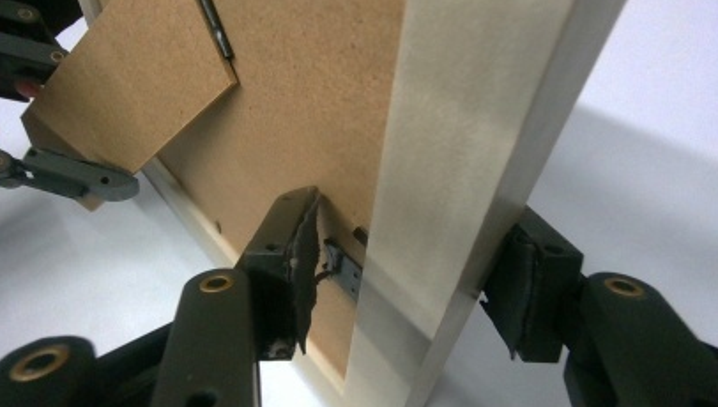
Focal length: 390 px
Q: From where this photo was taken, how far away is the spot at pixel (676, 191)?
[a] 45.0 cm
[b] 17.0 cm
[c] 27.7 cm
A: [b] 17.0 cm
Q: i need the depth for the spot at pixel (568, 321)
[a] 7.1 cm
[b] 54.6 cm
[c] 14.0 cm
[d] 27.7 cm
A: [a] 7.1 cm
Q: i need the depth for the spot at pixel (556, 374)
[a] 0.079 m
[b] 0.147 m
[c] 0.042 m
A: [b] 0.147 m
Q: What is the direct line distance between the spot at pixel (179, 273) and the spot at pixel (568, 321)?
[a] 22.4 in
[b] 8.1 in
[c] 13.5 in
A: [b] 8.1 in
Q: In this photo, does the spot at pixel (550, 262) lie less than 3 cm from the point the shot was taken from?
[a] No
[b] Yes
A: [a] No
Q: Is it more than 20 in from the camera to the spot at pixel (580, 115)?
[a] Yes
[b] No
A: [b] No
